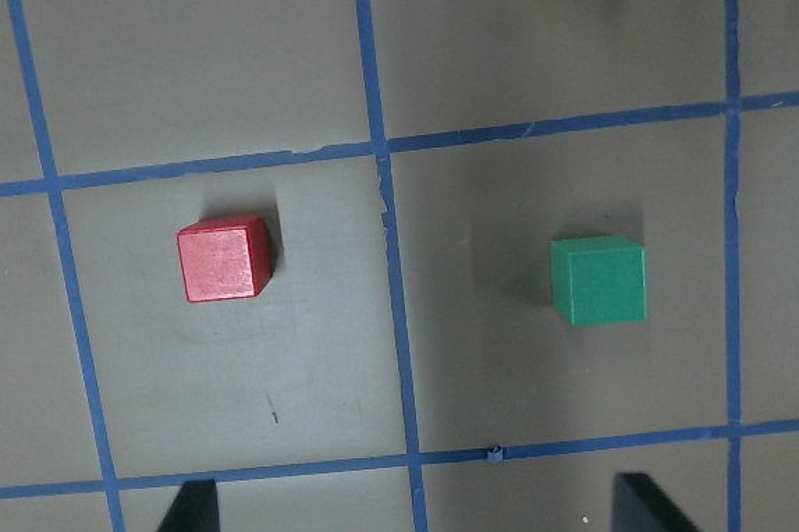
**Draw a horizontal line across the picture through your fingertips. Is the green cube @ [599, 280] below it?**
No.

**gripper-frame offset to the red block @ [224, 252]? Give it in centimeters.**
Left by 10 cm, up by 3 cm, forward by 26 cm.

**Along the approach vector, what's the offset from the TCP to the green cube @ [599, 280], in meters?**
0.26 m.

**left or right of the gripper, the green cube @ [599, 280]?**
Right.

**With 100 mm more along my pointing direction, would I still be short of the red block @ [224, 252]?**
Yes.

